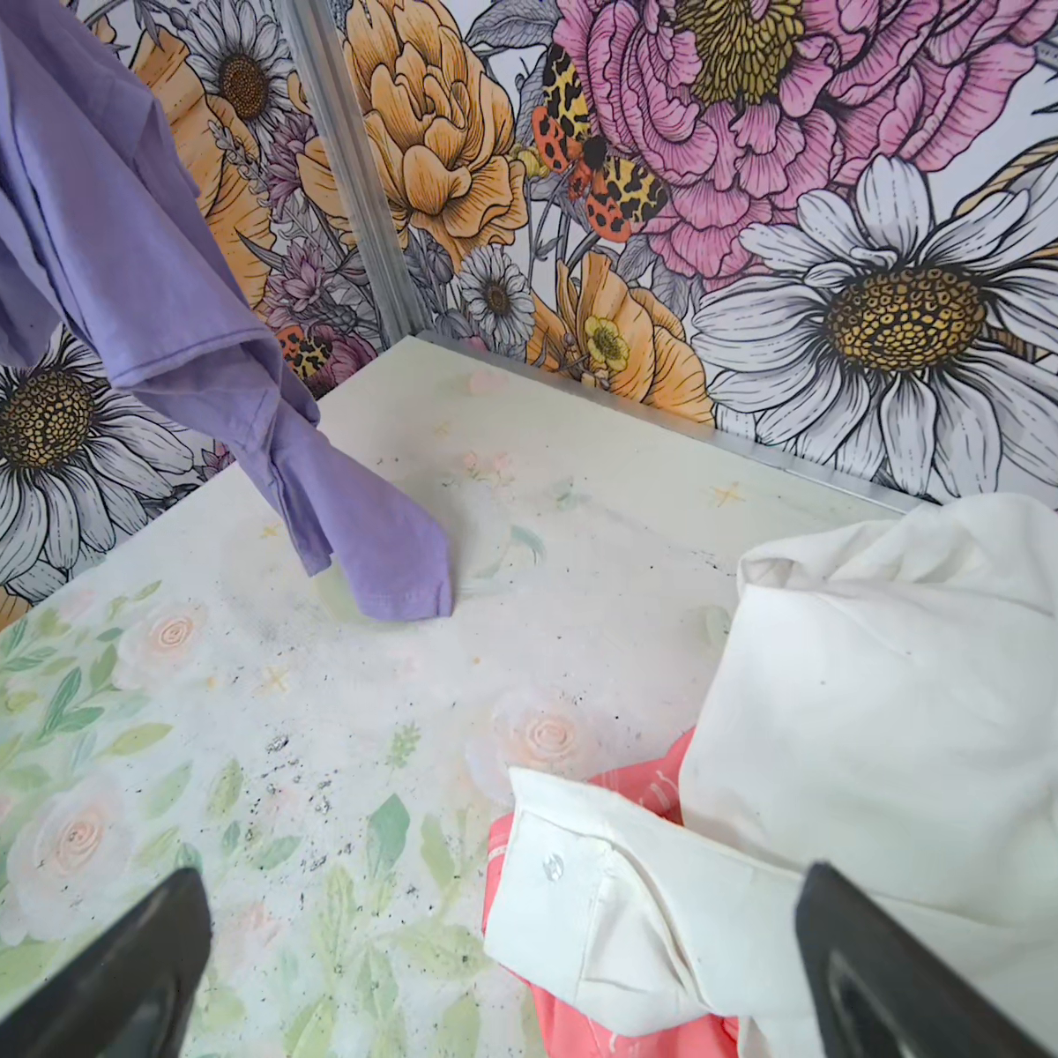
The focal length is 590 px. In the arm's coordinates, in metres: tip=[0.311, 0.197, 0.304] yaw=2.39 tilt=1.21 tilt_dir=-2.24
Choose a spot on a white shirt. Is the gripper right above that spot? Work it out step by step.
White shirt: pixel (955, 715)
Where the gripper would land: below the picture
Gap right in the picture ~ 0.161 m
Gap up in the picture ~ 0.091 m
Picture right, in the arm's axes = (cos(yaw), sin(yaw)) = (cos(2.39), sin(2.39)) = (-0.731, 0.683)
Picture up, in the arm's axes = (-sin(yaw), cos(yaw)) = (-0.683, -0.731)
Move = gap right * picture right + gap up * picture up = 0.161 * (-0.731, 0.683) + 0.091 * (-0.683, -0.731) = (-0.180, 0.043) m
Goal = tip + move = (0.311, 0.197) + (-0.180, 0.043) = (0.131, 0.240) m
Length of the move = sqrt((-0.180)**2 + 0.043**2) = 0.185 m
Lined up (within 0.02 m)? 0.185 >= 0.02, so no
